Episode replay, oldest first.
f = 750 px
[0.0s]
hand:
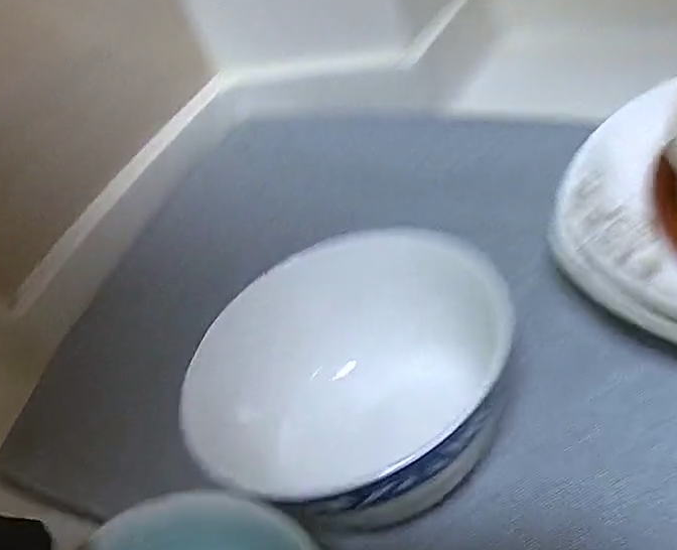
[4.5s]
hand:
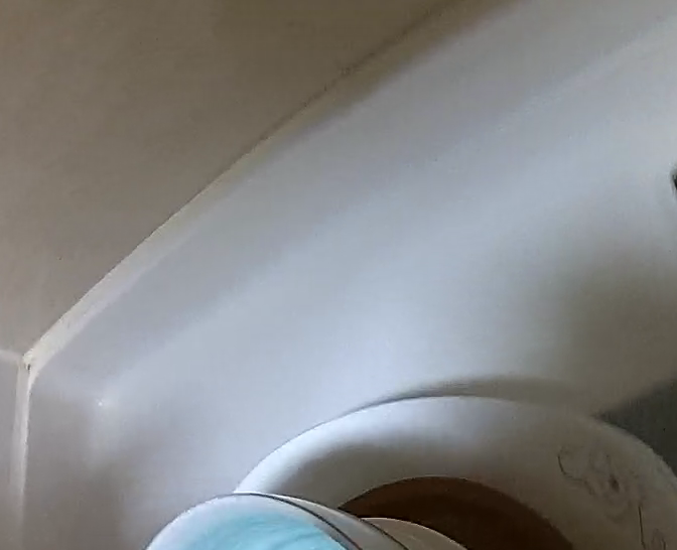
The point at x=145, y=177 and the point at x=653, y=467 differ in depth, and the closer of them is the point at x=653, y=467.
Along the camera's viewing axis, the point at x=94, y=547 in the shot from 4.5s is 395 millimeters out.
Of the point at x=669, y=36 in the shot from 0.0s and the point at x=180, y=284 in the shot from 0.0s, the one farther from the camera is the point at x=669, y=36 in the shot from 0.0s.
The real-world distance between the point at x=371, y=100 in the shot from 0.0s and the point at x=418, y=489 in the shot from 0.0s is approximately 300 millimeters.
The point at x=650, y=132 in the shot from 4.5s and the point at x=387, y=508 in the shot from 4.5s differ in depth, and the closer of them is the point at x=387, y=508 in the shot from 4.5s.
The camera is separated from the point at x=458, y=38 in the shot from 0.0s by 480 millimeters.
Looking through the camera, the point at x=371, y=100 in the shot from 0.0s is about 465 millimeters away.
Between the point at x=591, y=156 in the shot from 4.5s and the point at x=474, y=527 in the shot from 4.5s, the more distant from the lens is the point at x=591, y=156 in the shot from 4.5s.
